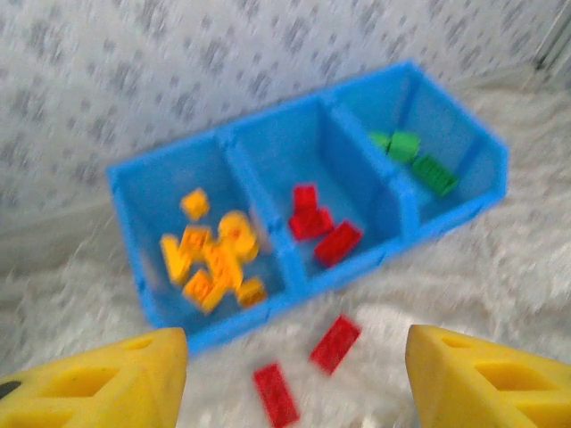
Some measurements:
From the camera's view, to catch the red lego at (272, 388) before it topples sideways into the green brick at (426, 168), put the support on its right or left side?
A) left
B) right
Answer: B)
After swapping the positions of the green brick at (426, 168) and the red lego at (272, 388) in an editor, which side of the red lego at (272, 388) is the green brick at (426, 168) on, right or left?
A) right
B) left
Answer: B)
